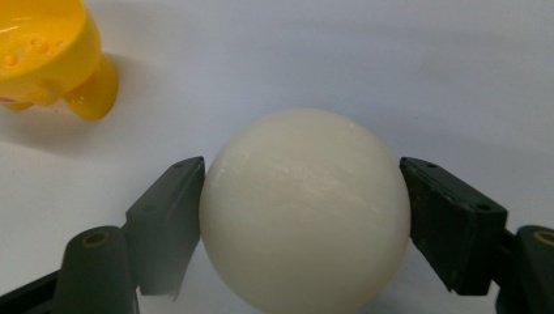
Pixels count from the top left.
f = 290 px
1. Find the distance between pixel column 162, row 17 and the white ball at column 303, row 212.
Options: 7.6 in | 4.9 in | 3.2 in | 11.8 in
7.6 in
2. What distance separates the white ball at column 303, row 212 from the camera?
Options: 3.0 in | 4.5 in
3.0 in
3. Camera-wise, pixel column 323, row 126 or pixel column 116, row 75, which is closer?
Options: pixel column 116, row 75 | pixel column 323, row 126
pixel column 323, row 126
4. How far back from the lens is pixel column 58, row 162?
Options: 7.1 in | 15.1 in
7.1 in
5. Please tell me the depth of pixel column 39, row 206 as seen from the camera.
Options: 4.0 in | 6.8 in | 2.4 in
6.8 in
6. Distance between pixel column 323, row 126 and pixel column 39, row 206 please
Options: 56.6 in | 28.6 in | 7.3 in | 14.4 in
7.3 in
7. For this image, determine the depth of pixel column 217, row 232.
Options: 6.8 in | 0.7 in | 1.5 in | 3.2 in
3.2 in
